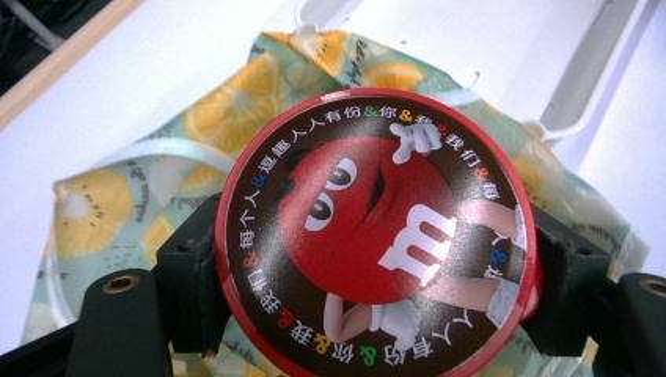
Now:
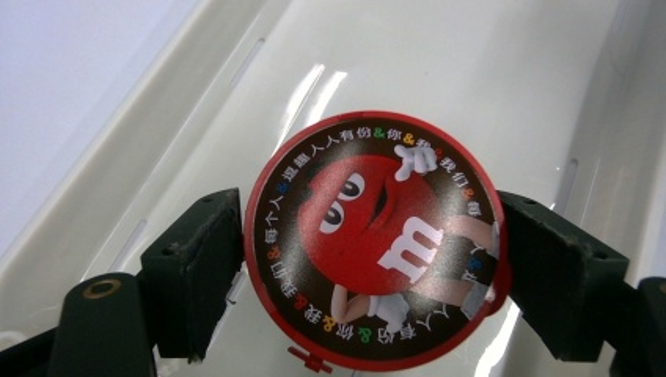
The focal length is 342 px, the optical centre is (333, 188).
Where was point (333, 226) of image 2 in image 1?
moved
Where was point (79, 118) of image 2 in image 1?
out of view
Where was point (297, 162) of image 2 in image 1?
moved
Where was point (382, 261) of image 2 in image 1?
moved
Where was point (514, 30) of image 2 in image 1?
out of view
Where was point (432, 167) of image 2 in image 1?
moved
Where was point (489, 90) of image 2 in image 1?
out of view
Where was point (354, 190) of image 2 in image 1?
moved
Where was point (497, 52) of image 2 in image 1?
out of view
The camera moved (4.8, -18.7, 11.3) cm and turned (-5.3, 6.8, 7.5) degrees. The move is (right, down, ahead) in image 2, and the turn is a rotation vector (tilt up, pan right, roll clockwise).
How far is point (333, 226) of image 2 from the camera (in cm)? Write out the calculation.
In image 1: it moved, so can't triangulate
Depth by eye ≈ 7.4 cm
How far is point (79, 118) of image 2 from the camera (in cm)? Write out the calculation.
In image 1: out of view, so can't triangulate
Depth by eye ≈ 19.3 cm
